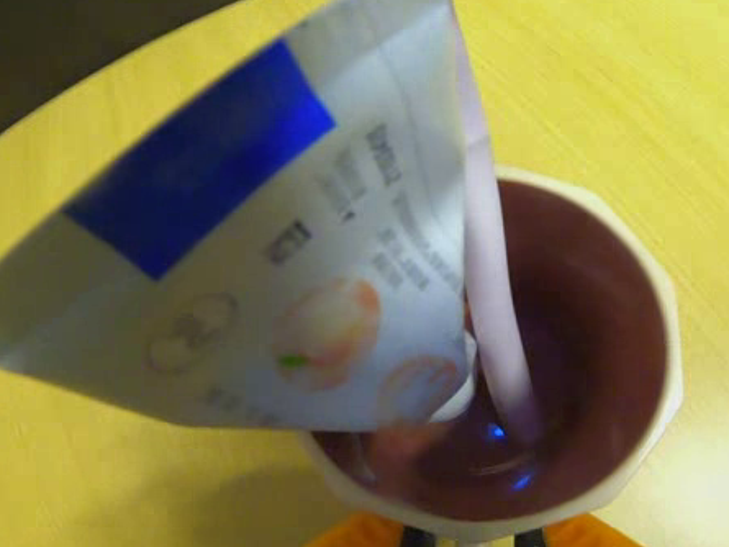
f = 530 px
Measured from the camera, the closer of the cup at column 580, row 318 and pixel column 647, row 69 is the cup at column 580, row 318.
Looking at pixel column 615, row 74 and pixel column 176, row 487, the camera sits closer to pixel column 176, row 487.
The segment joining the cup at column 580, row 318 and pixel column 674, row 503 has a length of 12.7 centimetres.
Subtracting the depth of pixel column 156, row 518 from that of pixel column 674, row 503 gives -3.9 centimetres.
